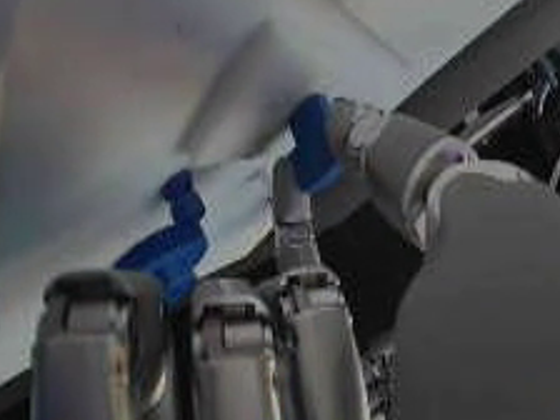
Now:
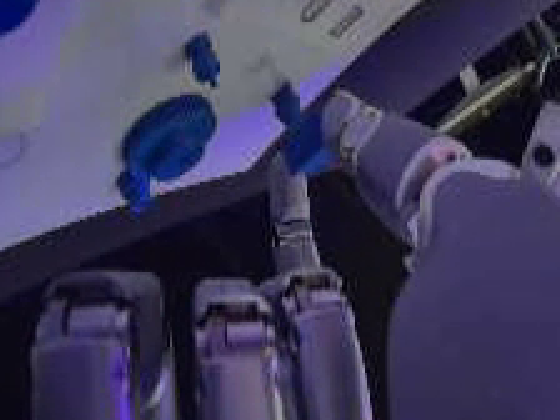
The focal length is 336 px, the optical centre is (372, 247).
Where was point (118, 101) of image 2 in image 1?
[93, 250]
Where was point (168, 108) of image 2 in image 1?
[152, 243]
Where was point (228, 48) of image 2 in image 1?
[216, 173]
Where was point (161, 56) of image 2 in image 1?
[136, 201]
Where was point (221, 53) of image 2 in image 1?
[207, 179]
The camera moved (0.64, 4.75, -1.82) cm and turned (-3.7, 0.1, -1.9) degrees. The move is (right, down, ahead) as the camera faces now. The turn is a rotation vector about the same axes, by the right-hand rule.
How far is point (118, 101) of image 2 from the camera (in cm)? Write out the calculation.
Match in image 1: (93, 250)
Lens distortion: too large to triangulate
Estimated depth ~ 13.2 cm
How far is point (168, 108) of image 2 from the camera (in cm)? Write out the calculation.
Match in image 1: (152, 243)
Lens distortion: too large to triangulate
Estimated depth ~ 16.1 cm
